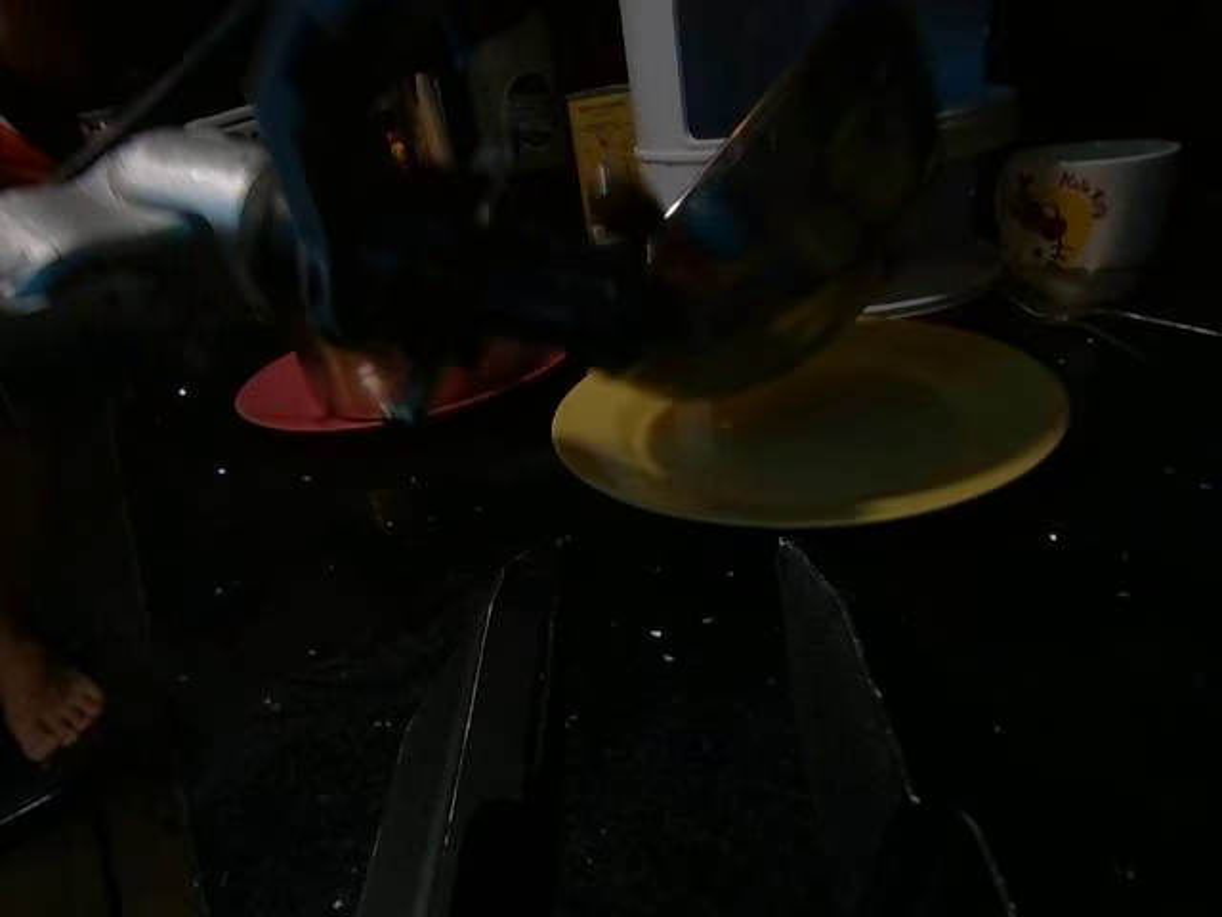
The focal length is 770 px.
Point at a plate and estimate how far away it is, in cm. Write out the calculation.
Position in the image: (913, 419)
Opposite edges: (583, 479), (1058, 384)
Apparent size = √((1058 − 583)² + (479 − 384)²) = 484 px
True size ≈ 18.9 cm
Distance from the camera = focal length × true size ÷ apparent size = 770 × 18.9 ÷ 484 = 30.1 cm
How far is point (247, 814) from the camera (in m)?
0.20
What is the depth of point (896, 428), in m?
0.31
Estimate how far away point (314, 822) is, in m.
0.19
